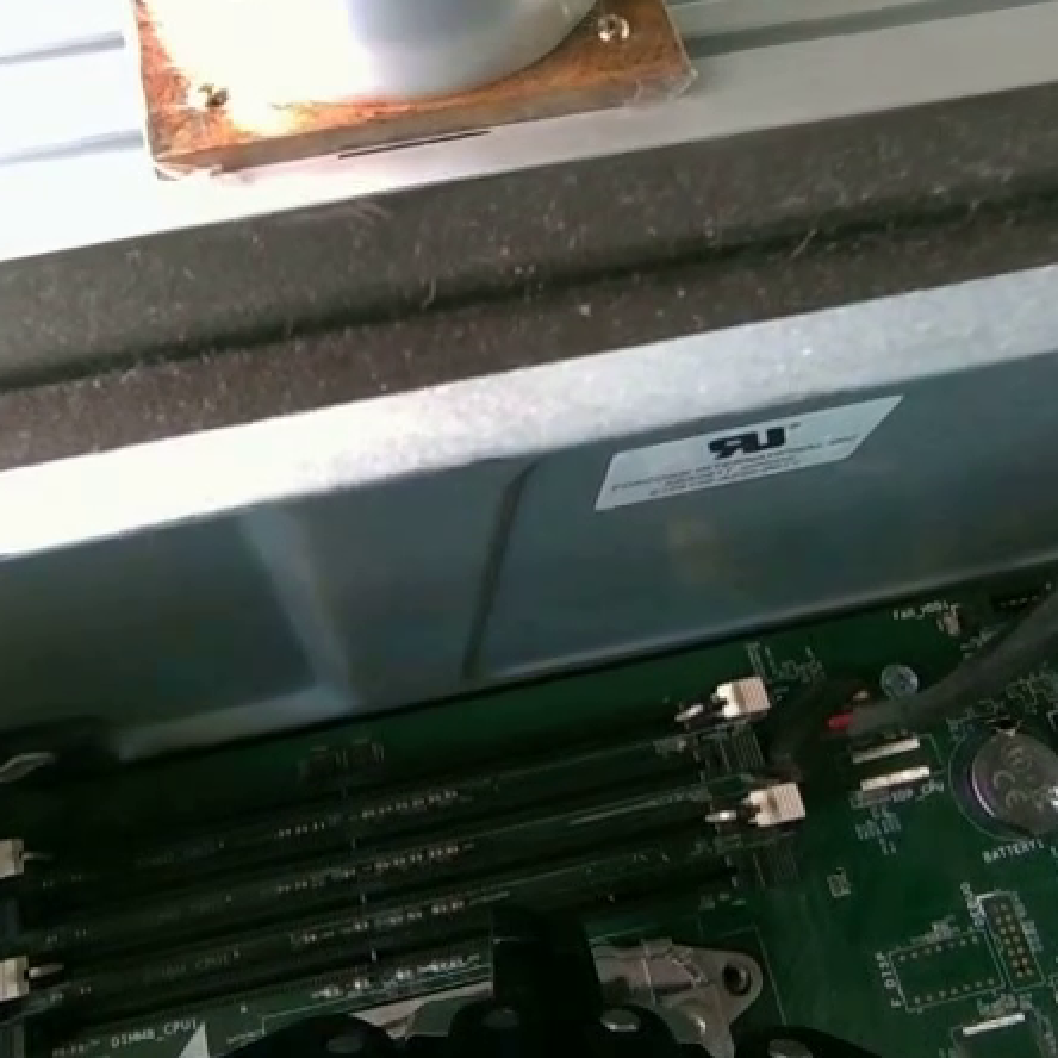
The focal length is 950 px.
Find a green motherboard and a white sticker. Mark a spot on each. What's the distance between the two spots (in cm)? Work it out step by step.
Green motherboard: at (956, 899), depth: about 18.4 cm
White sticker: at (792, 444), depth: about 10.0 cm
Difference across the image: about 10.6 cm
Depth difference = 18.4 - 10.0 = 8.4 cm
Straight-line distance = sqrt(difference across the image^2 + depth difference^2) = sqrt(10.6^2 + 8.4^2) = 13.5 cm
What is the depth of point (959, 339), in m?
0.057
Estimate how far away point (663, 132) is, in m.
0.270
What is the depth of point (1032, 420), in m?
0.111
